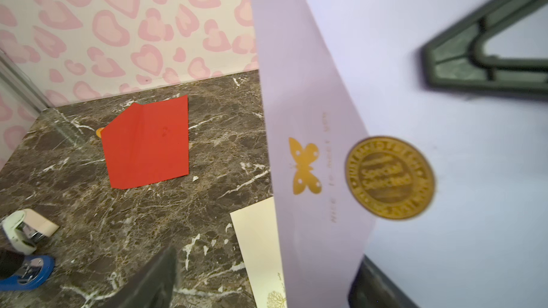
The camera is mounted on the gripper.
the cream envelope at pixel [255, 218] distance from viewpoint: 30 centimetres
end effector lateral offset to the red envelope at pixel [144, 138]: left: 22 centimetres
